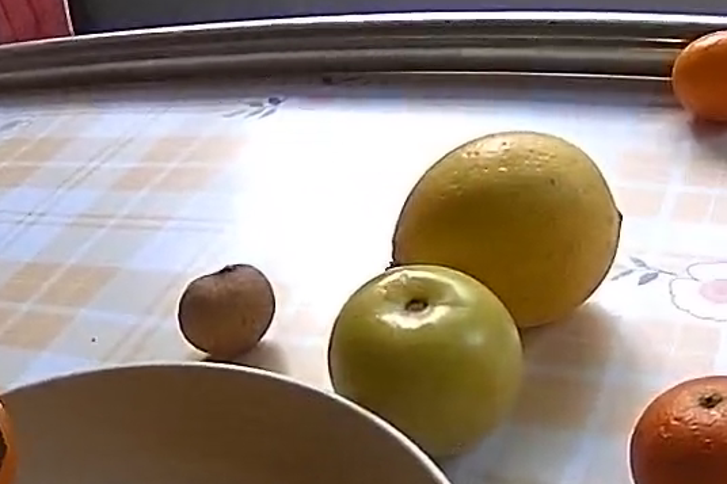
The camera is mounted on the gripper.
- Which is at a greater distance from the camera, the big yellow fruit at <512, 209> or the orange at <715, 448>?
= big yellow fruit
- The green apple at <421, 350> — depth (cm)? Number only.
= 22.7
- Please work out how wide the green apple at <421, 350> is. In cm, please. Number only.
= 4.5
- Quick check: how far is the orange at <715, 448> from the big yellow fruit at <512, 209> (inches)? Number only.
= 3.4
